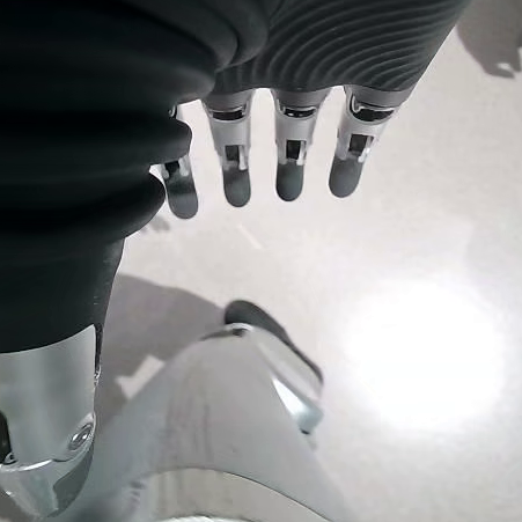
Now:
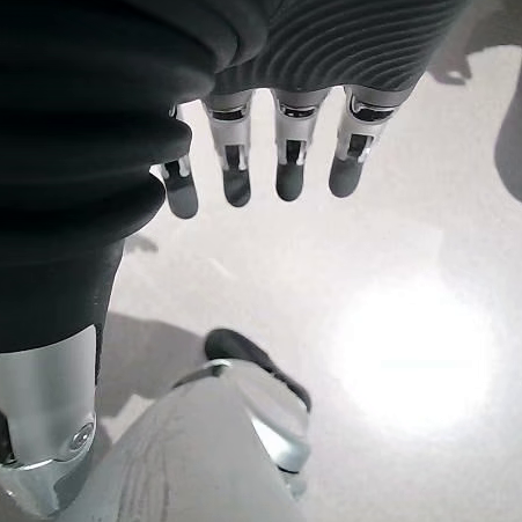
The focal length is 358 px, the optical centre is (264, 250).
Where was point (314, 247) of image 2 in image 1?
[340, 230]
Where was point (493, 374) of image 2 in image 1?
[509, 373]
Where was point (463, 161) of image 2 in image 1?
[503, 157]
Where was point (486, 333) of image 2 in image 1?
[507, 333]
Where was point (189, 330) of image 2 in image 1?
[210, 300]
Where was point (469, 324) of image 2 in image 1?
[490, 322]
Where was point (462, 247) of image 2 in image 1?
[492, 244]
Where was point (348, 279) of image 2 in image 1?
[372, 265]
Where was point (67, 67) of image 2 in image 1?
on the gripper
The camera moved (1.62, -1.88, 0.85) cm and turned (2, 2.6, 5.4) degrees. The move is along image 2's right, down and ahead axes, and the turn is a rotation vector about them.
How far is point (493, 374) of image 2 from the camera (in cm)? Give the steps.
Same point in image 1: (509, 373)
Lens distortion: small
Without the rotation = (509, 373) rotated by (-2, -2.6, -5.4) degrees = (499, 361)
Disparity in y = 361 - 374 = -13 px
Pixels from centre = 361 - 250 = 111 px
Depth = (focal length * move down - pixels from centre * move ahead) / disparity = (358 * (-1.88) - 111 * 0.85) / (-13) = (-673.04 - 94.35) / (-13) = -767.39 / (-13) = 59.0 cm
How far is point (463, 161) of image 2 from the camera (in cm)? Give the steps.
Same point in image 1: (503, 157)
Lens distortion: small
Without the rotation = (503, 157) rotated by (-2, -2.6, -5.4) degrees = (469, 152)
Disparity in y = 152 - 161 = -9 px, too small to triangulate
Depth ≈ 65.2 cm
